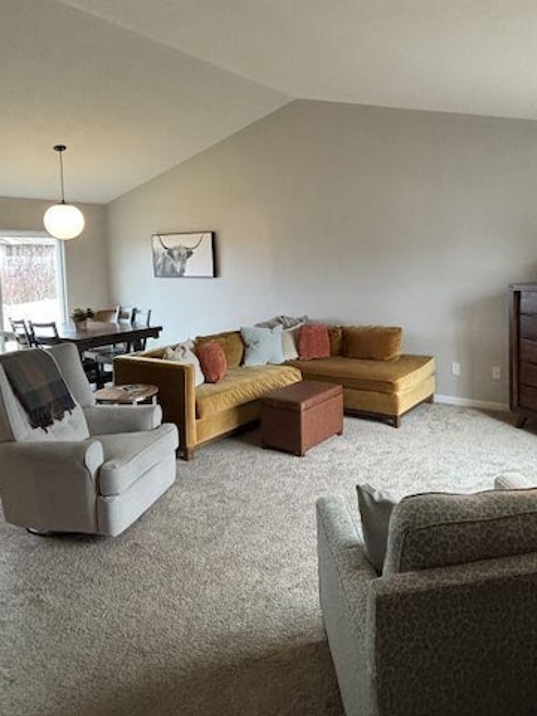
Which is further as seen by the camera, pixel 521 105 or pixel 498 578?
pixel 521 105

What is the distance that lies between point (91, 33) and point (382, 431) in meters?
3.77

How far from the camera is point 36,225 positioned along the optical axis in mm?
7507

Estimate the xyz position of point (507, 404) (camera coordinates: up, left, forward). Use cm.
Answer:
(-43, -227, 498)

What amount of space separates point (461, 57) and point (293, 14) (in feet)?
3.27

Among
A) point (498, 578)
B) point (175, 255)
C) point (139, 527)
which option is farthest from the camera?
point (175, 255)

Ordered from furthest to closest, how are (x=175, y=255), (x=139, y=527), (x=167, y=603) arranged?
(x=175, y=255) → (x=139, y=527) → (x=167, y=603)

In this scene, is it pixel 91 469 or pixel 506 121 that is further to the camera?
pixel 506 121

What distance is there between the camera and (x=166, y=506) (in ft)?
11.7

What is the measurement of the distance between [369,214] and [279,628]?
4.24 meters

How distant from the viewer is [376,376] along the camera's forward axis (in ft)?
15.8

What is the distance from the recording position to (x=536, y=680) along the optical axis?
1.26 m

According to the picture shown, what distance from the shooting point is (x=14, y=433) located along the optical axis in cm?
321

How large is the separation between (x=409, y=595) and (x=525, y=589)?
0.86ft

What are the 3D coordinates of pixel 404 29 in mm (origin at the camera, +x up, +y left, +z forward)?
(1714, -707, 2594)

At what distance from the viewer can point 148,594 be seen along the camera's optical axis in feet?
8.86

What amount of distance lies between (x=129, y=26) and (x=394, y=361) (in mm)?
3521

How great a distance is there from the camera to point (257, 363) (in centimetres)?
540

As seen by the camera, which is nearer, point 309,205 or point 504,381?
point 504,381

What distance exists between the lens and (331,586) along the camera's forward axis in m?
1.91

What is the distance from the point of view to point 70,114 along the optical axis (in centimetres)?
512

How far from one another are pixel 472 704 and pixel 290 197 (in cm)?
550

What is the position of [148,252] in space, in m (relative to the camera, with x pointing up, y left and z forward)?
(1.49, 1.59, 7.74)
